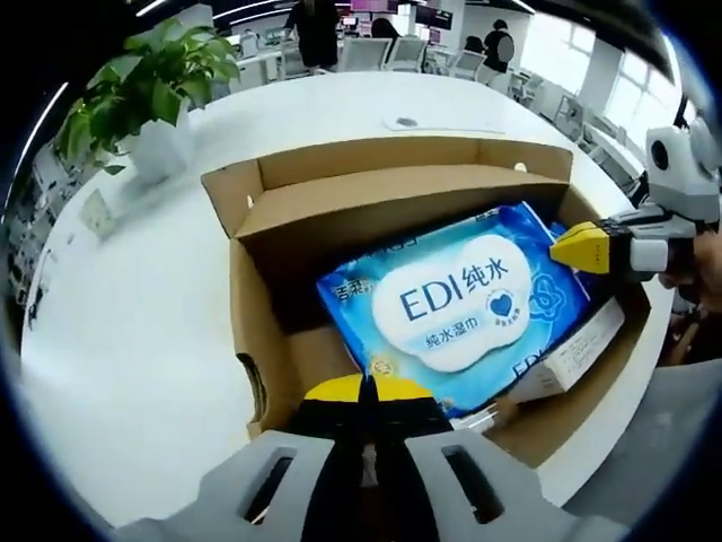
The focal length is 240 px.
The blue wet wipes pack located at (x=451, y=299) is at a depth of 135mm.
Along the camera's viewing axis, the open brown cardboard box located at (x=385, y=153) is 256mm out.
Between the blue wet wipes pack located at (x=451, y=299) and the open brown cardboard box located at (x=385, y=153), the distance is 198mm.
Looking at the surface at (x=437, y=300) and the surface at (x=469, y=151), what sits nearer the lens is the surface at (x=437, y=300).
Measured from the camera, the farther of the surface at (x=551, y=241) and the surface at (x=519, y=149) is the surface at (x=519, y=149).
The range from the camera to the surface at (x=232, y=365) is 155mm.
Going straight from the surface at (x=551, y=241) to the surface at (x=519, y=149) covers 159mm.
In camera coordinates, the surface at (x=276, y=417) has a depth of 82mm.
